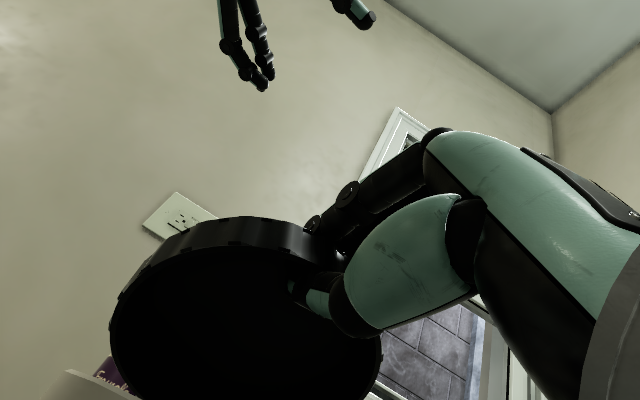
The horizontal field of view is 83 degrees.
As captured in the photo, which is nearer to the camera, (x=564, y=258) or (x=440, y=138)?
(x=564, y=258)

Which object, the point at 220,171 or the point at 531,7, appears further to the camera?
the point at 531,7

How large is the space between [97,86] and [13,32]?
0.575 feet

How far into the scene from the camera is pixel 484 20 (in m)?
1.333

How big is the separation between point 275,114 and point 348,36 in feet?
1.655

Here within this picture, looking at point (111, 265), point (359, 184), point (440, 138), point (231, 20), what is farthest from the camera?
point (111, 265)

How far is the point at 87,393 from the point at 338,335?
105 mm

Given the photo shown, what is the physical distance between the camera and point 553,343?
53mm

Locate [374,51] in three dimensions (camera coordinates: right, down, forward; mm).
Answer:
(175, -478, 1158)

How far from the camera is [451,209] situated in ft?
0.261

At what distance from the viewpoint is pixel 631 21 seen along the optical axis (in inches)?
46.32

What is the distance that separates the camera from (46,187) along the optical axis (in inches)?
20.82

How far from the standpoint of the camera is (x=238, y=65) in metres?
0.293

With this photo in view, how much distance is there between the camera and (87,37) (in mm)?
715

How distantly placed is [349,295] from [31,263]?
1.774ft

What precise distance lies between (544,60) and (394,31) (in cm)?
57.6

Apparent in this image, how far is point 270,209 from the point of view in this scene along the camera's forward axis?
0.665m

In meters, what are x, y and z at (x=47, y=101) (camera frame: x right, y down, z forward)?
(-0.458, -0.166, 0.605)

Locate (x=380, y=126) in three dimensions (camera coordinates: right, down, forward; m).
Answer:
(0.159, -0.193, 0.946)

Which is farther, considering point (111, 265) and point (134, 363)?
point (111, 265)

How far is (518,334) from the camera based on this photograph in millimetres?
59

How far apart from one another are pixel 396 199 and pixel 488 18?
1.490m

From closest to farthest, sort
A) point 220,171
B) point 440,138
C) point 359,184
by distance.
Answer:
point 440,138
point 359,184
point 220,171
